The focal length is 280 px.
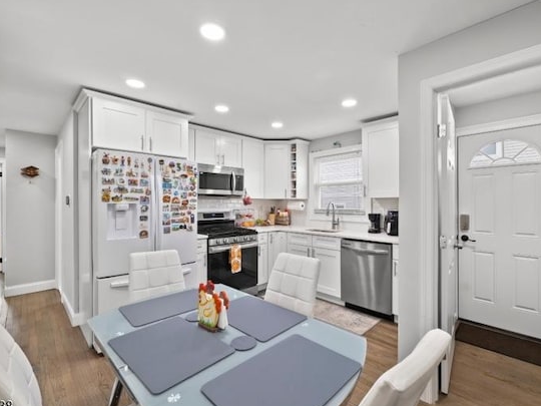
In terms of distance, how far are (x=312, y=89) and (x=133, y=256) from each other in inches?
83.9

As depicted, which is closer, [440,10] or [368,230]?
[440,10]

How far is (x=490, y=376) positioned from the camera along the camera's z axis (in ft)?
7.09

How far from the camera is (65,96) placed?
114 inches

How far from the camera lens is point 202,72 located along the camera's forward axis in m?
2.35

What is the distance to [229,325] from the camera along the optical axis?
1470 millimetres

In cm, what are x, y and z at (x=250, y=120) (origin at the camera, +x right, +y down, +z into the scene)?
(-25, -109, 371)

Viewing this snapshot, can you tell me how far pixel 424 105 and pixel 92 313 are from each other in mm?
3297

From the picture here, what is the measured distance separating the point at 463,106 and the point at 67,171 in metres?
4.70

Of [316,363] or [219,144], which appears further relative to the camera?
[219,144]

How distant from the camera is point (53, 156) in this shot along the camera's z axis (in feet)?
14.9

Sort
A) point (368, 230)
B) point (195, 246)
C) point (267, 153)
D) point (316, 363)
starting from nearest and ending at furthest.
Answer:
point (316, 363) < point (195, 246) < point (368, 230) < point (267, 153)

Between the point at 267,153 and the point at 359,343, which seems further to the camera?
the point at 267,153

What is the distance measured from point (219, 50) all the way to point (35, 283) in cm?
464

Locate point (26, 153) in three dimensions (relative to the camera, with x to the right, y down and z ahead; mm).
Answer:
(-3669, -741, 4344)

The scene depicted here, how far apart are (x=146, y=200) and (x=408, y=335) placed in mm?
2568

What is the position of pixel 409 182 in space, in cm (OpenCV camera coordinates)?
(99, -14, 195)

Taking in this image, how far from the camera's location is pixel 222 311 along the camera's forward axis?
55.7 inches

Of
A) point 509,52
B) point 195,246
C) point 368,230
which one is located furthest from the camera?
point 368,230

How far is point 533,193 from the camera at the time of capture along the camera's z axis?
2.65 m

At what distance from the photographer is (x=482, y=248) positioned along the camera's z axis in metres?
2.98

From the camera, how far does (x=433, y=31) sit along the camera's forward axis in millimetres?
1735

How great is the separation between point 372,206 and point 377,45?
244 cm
